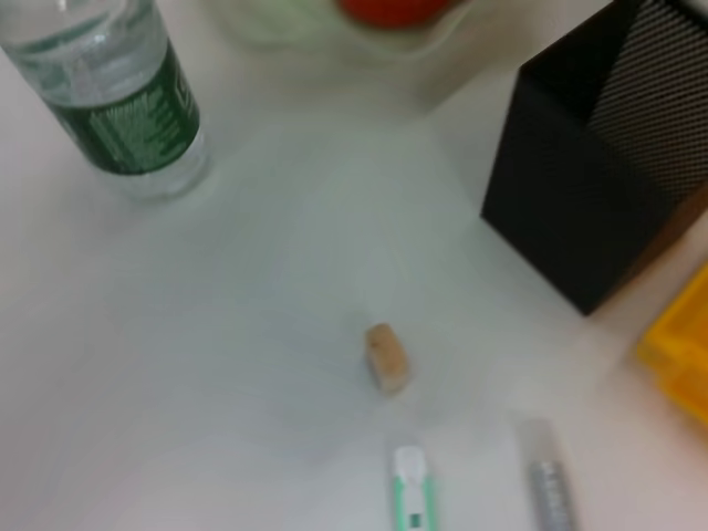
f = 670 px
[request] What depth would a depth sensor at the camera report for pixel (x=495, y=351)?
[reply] Estimated at 300 mm.
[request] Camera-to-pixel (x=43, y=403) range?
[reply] Somewhere near 296 mm.
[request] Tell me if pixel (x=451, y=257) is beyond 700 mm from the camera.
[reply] nope
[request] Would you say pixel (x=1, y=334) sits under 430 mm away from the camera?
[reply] yep
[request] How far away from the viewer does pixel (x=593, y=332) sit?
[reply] Looks like 302 mm.
